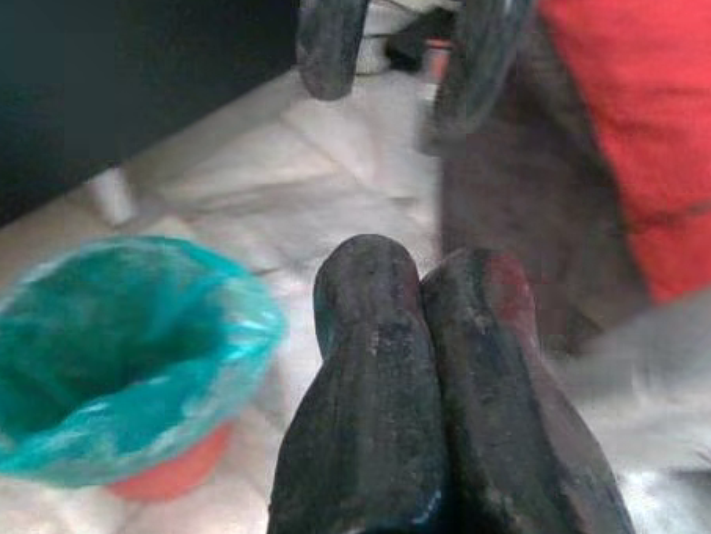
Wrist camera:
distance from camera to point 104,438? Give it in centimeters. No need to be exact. 57 cm
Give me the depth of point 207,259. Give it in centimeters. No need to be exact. 68 cm
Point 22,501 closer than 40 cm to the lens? no
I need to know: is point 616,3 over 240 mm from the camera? yes
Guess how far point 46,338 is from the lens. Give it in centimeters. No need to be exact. 69 cm
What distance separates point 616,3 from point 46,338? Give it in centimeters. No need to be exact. 64 cm
